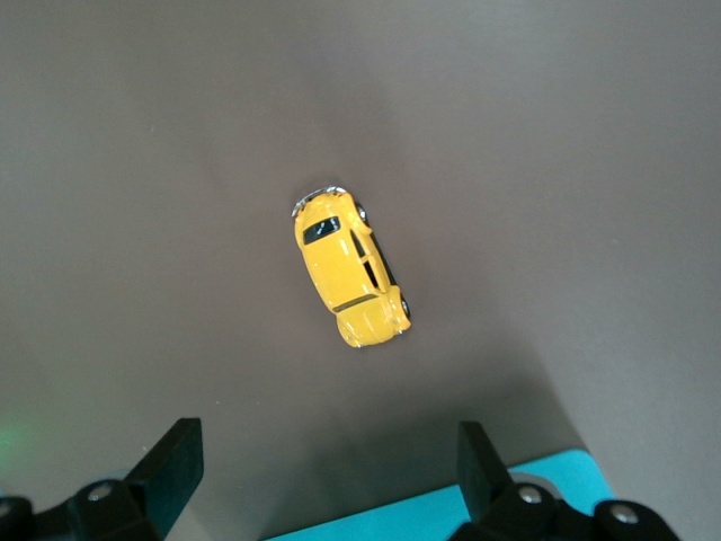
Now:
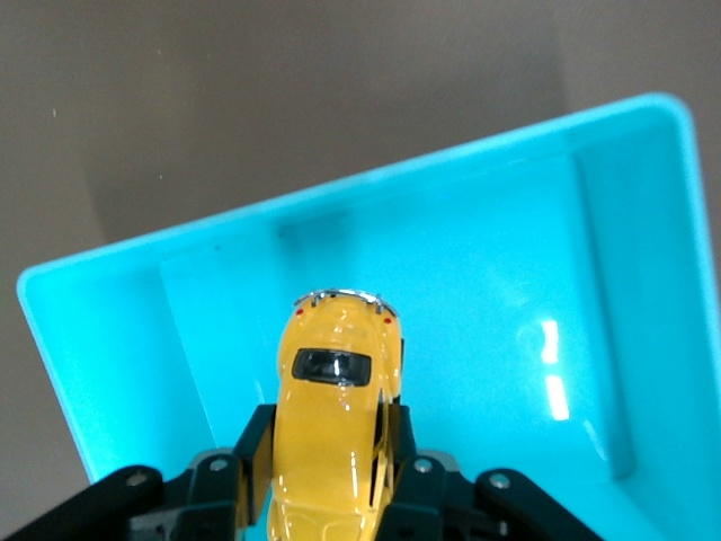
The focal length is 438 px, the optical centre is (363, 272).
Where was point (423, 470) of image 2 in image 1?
on the gripper
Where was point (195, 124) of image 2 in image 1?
[258, 451]
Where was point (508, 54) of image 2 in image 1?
[505, 388]
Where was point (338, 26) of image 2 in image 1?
[359, 378]
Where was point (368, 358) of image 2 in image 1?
moved
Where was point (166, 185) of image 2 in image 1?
[245, 494]
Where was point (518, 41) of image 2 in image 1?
[512, 378]
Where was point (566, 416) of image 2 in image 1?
out of view
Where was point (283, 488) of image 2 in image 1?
moved
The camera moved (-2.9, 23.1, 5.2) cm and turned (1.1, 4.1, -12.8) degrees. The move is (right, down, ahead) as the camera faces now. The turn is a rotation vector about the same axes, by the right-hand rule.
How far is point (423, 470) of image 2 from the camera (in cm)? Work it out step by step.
In image 1: it moves with the camera, so can't triangulate
Estimated depth ≈ 11.3 cm
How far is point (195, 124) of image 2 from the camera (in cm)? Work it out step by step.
In image 1: (258, 451)
Lens distortion: small
With the camera's turn undone = (258, 451) rotated by (-1.1, -4.1, 12.8) degrees = (184, 433)
Shift in y = 433 − 124 = 309 px
Pixels from centre = 433 − 272 = 161 px
Depth = (focal length × move down − pixels from centre × move ahead) / shift = (438 × 23.1 − 161 × 5.2) / 309 = (10117.8 − 837.2) / 309 = 9280.6 / 309 = 30.0 cm
